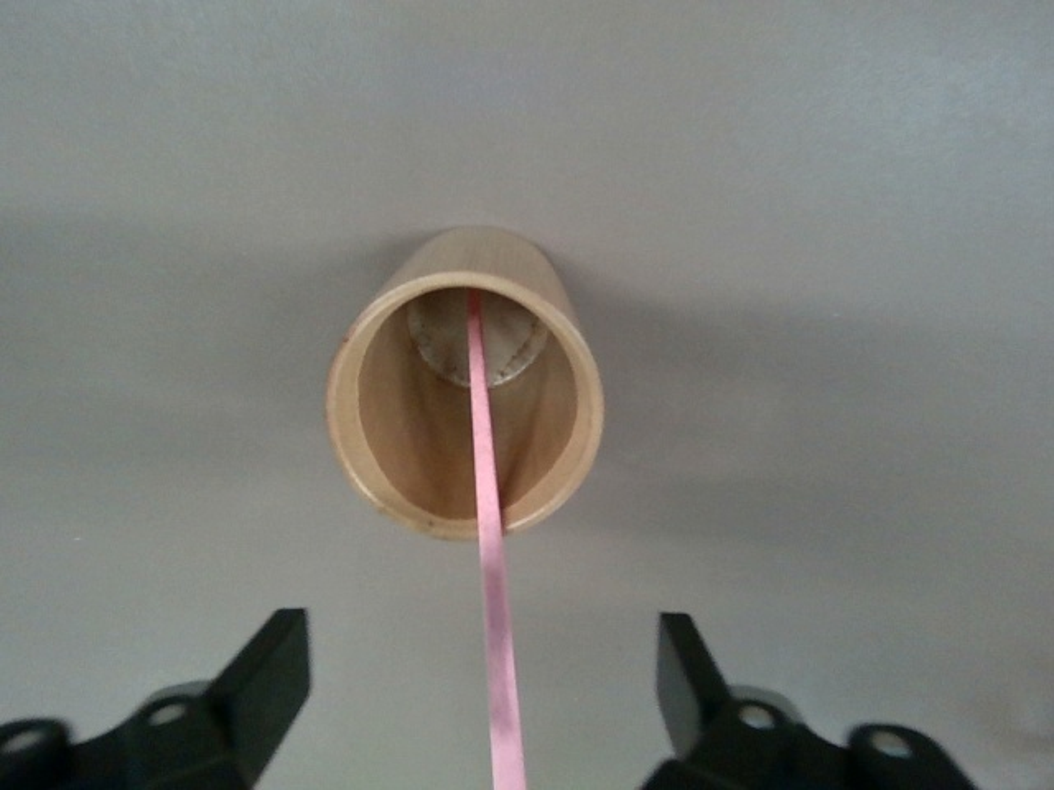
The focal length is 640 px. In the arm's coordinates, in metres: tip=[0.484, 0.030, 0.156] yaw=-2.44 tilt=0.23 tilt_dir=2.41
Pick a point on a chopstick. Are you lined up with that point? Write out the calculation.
Chopstick: at (494, 560)
Going straight down, the gripper lands at: (489, 602)
Offset right in the image ≈ 0.002 m
Offset up in the image ≈ 0.005 m
Image right, in the arm's axes = (cos(yaw), sin(yaw)) = (cos(-2.44), sin(-2.44)) = (-0.764, -0.645)
Image up, in the arm's axes = (-sin(yaw), cos(yaw)) = (0.645, -0.764)
Move = offset right × image right + offset up × image up = 0.002 × (-0.764, -0.645) + 0.005 × (0.645, -0.764) = (0.002, -0.005) m
New position = tip + move = (0.484, 0.030) + (0.002, -0.005) = (0.486, 0.025) m
Length of the move = √(0.002² + (-0.005)²) = 0.005 m
Lined up (within 0.02 m)? 0.005 < 0.02, so yes
